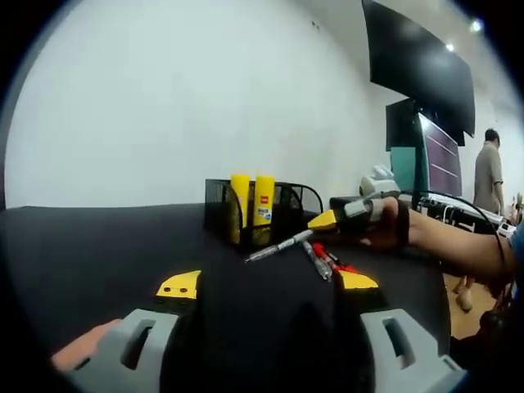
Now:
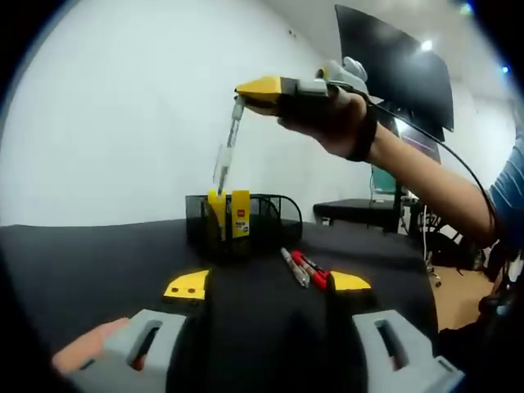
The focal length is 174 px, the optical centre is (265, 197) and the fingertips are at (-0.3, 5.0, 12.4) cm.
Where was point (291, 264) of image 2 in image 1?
[312, 257]
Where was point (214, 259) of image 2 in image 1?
[233, 246]
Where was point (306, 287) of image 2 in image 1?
[328, 281]
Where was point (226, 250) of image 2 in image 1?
[245, 238]
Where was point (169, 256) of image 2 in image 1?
[184, 243]
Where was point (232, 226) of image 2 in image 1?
[254, 213]
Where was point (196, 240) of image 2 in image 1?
[214, 225]
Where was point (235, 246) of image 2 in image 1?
[255, 233]
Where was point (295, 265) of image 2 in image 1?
[316, 258]
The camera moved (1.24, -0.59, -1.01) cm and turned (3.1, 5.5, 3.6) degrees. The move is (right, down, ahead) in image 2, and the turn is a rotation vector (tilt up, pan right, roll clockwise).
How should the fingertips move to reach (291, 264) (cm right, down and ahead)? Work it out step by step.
In image 1: (312, 257)
Lens distortion: small
Without the rotation = (312, 257) rotated by (-3.1, -5.5, -3.6) degrees = (299, 264)
Disparity in x = 299 - 291 = 8 px, too small to triangulate
Depth ≈ 23.9 cm
Right of the camera ≈ 3.7 cm
Down from the camera ≈ 9.9 cm
Offset = (right, down, depth) - fingertips = (3.7, 9.9, 23.9) - (-0.3, 5.0, 12.4) = (4.0, 4.9, 11.5) cm
Is that point where the fingertips would close? no
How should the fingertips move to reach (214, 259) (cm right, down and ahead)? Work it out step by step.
In image 1: (233, 246)
Lens distortion: small
Without the rotation = (233, 246) rotated by (-3.1, -5.5, -3.6) degrees = (218, 260)
Disparity in x = 218 - 214 = 4 px, too small to triangulate
Depth ≈ 26.1 cm
Right of the camera ≈ -8.4 cm
Down from the camera ≈ 10.2 cm
Offset = (right, down, depth) - fingertips = (-8.4, 10.2, 26.1) - (-0.3, 5.0, 12.4) = (-8.1, 5.2, 13.7) cm
Is that point where the fingertips would close? no
